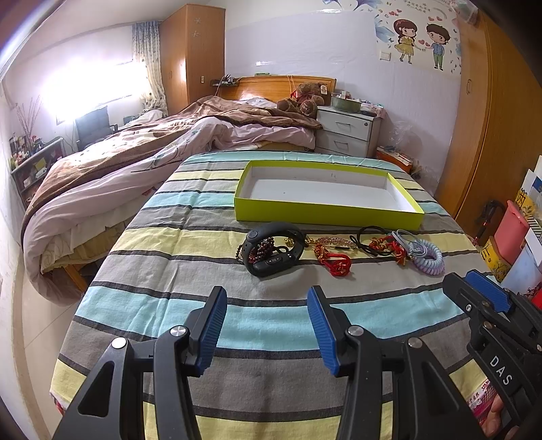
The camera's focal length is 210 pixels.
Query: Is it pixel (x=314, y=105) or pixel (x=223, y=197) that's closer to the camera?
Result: pixel (x=223, y=197)
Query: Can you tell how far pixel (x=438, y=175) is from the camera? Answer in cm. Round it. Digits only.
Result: 122
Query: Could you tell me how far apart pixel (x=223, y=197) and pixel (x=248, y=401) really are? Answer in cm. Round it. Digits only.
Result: 28
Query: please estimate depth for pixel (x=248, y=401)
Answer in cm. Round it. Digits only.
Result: 11
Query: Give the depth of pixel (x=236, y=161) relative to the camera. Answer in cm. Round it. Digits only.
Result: 45
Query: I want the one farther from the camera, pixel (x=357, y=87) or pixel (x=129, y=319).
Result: pixel (x=357, y=87)
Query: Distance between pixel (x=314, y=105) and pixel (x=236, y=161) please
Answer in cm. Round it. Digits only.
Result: 110
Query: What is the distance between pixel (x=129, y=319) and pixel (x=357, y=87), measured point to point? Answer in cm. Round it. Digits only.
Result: 196
